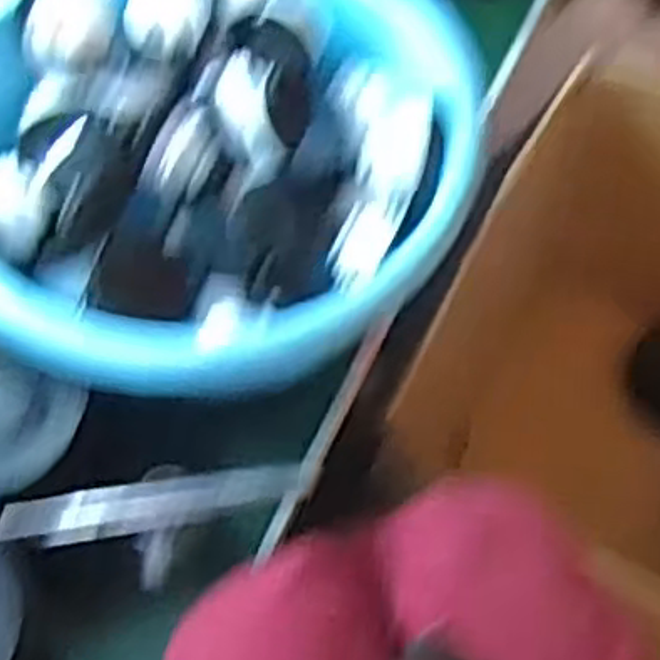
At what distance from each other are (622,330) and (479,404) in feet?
0.561

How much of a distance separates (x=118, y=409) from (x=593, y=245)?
635 millimetres

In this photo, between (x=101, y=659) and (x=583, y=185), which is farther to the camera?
(x=583, y=185)

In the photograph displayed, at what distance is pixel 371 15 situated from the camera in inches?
28.58

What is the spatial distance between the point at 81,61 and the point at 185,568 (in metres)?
0.367

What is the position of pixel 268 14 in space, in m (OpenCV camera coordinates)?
(-0.044, -0.225, 0.728)

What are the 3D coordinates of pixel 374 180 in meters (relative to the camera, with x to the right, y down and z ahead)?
(0.030, -0.104, 0.714)

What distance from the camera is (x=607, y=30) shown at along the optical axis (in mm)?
1340

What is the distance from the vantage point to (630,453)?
3.687ft

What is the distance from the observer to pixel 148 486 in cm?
64.1

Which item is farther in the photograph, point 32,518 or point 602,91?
point 602,91

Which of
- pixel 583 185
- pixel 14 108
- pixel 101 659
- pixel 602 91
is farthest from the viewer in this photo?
pixel 583 185

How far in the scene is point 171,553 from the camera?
66.8 centimetres

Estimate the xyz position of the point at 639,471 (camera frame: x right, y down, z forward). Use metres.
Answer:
(0.332, 0.152, 1.121)

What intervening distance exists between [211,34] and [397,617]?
1.380 feet

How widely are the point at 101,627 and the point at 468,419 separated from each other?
59.8 centimetres

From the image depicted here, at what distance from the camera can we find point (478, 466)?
114.5 centimetres

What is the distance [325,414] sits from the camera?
72.9cm

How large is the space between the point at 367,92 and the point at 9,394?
326 millimetres

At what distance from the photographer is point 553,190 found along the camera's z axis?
43.55 inches

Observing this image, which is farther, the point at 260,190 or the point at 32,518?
the point at 260,190

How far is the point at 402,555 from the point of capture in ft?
1.967

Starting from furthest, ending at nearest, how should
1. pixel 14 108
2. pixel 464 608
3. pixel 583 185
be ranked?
pixel 583 185
pixel 14 108
pixel 464 608
